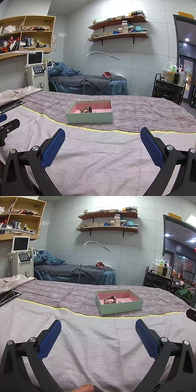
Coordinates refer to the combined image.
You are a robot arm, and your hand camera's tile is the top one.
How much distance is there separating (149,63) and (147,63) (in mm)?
29

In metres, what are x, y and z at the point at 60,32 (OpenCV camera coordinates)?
(-1.276, -2.198, 2.394)

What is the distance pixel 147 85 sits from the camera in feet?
4.43

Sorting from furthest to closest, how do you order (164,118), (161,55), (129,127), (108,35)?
(108,35), (161,55), (164,118), (129,127)

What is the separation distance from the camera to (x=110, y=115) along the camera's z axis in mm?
363

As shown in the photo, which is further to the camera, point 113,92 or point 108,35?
point 108,35

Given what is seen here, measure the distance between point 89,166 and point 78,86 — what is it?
1.22 m

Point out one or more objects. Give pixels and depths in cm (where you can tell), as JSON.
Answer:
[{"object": "bottle trolley", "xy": [169, 87], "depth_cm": 74.5}, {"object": "pink-strapped watch", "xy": [85, 110]}, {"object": "pale green box", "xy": [90, 118], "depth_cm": 37.5}, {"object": "tablet", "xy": [11, 106]}]

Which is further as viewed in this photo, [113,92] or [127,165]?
[113,92]

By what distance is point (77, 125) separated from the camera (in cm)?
37.2

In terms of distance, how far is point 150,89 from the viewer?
1.33 meters

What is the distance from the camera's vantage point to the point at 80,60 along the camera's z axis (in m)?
2.26

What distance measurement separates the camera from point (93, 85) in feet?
3.74

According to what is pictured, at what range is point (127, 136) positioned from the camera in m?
0.28

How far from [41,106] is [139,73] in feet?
4.69

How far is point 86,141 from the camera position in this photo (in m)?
0.28

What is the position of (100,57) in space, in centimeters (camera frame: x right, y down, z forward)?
(5.0, -83.9, 184.1)

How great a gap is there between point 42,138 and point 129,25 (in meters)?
1.69
